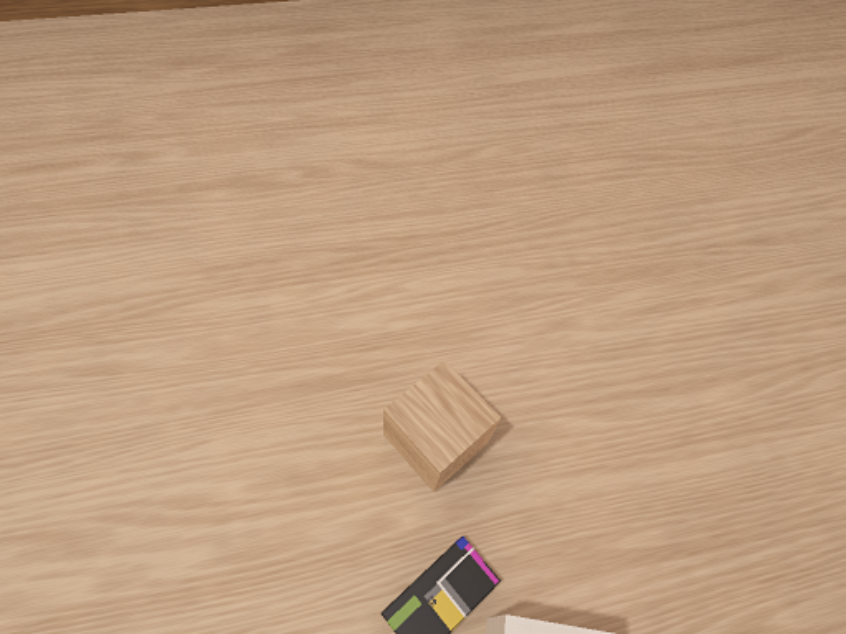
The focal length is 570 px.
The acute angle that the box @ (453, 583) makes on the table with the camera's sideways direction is 41 deg.
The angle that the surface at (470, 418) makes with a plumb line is 90 deg.
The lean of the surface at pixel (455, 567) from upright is 90 deg.
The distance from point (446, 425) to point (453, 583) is 85 mm.
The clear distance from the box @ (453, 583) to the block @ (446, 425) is 30 mm.
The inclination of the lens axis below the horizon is 60 deg.
